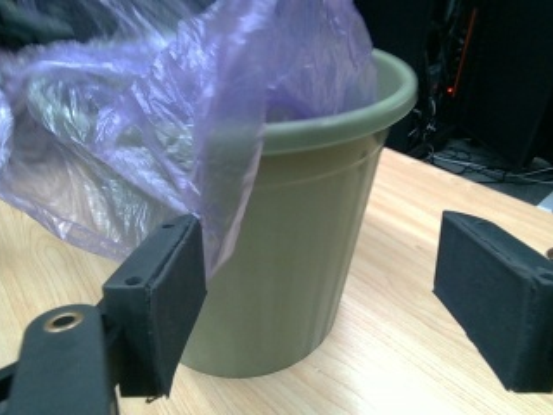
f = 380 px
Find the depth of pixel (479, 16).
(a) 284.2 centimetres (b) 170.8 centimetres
(b) 170.8 centimetres
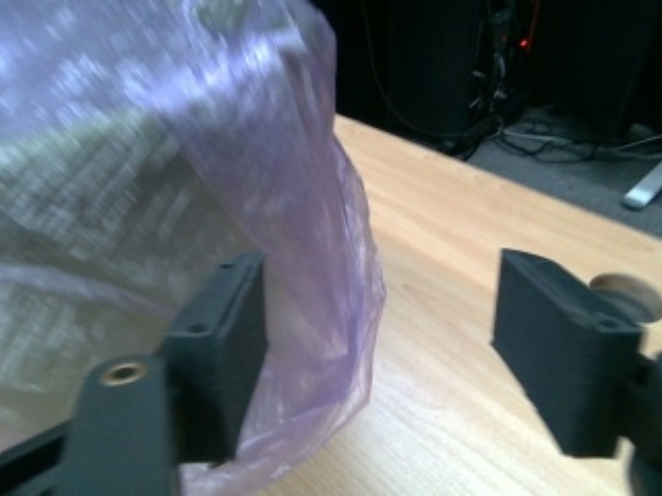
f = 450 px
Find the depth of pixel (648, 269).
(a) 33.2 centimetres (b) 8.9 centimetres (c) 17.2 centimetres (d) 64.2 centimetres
(a) 33.2 centimetres
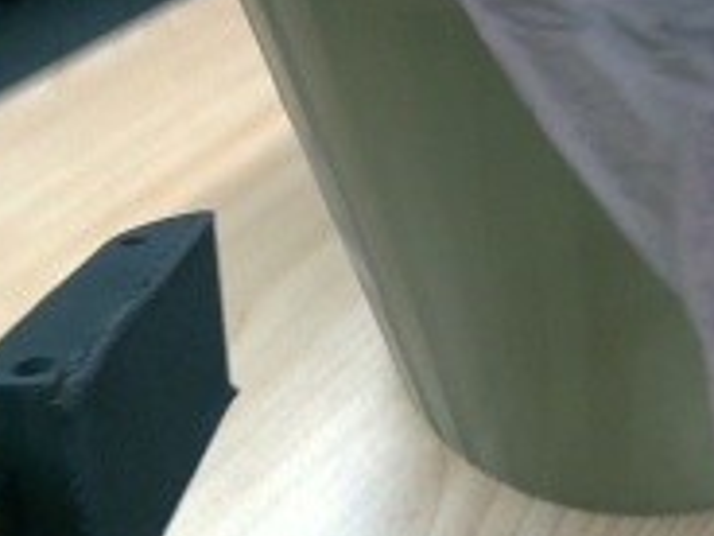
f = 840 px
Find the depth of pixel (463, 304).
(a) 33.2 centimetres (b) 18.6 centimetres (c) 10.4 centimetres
(b) 18.6 centimetres
